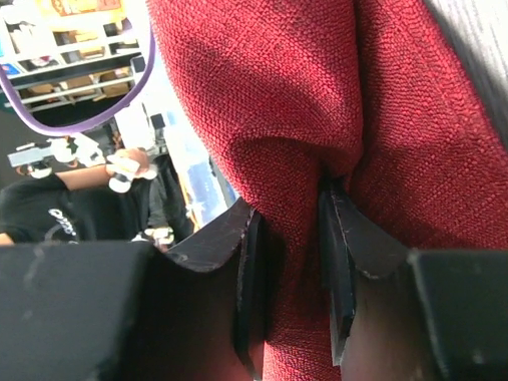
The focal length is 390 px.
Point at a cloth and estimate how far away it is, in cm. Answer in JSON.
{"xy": [313, 69], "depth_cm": 9.8}
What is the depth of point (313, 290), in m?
0.118
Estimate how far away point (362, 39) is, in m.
0.106
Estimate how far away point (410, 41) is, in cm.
9.1
